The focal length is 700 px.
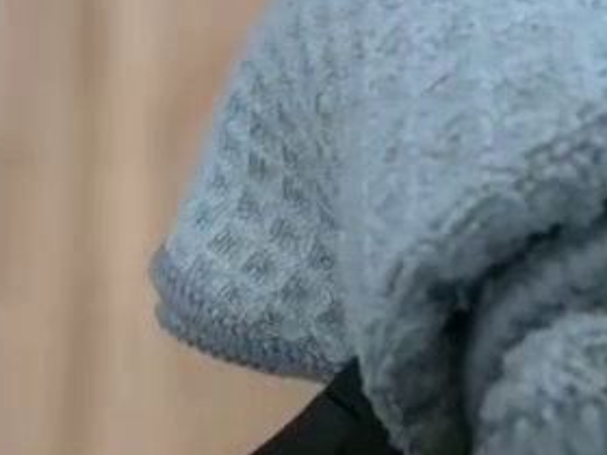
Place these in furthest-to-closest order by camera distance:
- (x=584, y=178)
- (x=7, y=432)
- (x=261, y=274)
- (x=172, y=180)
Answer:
(x=172, y=180) > (x=7, y=432) > (x=261, y=274) > (x=584, y=178)

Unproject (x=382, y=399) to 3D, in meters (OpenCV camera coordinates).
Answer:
(0.008, 0.017, 0.068)

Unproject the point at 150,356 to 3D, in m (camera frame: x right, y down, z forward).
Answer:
(-0.077, 0.066, 0.376)

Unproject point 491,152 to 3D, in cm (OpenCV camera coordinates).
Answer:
(1.8, -0.7, 6.5)

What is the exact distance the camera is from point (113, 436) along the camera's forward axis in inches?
14.33

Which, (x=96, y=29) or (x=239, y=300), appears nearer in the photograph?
(x=239, y=300)

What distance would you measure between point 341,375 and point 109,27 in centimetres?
45.3

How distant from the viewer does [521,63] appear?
0.236ft

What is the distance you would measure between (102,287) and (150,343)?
4.7cm

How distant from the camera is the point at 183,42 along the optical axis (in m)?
0.46

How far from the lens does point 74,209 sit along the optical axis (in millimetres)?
429

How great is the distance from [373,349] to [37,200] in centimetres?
40.6

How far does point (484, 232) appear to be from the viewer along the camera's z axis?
63 millimetres

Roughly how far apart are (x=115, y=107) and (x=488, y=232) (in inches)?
16.52

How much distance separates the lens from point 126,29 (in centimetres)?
48.0

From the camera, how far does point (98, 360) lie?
1.258ft

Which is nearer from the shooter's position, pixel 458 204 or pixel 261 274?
pixel 458 204

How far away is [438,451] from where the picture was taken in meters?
0.07

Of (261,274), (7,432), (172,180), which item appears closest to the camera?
(261,274)

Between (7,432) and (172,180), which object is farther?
(172,180)

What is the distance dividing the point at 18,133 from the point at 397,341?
1.465 feet

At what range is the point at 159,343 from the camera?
0.38 meters

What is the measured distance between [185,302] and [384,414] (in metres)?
0.07
